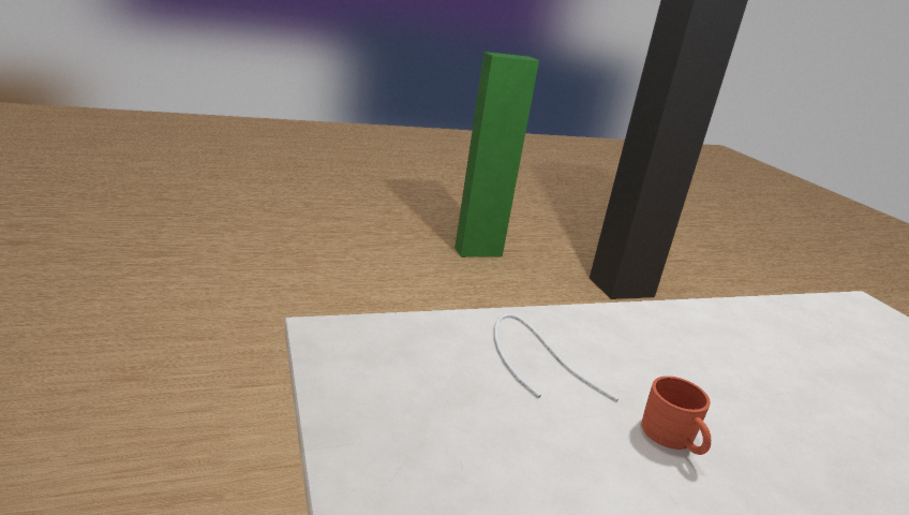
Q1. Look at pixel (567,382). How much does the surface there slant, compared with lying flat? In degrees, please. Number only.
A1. 0

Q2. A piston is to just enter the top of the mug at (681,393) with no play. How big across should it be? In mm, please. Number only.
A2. 64

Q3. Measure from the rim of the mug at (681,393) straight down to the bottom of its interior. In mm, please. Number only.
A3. 61

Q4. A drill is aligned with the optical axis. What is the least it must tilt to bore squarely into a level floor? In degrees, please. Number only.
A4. 65

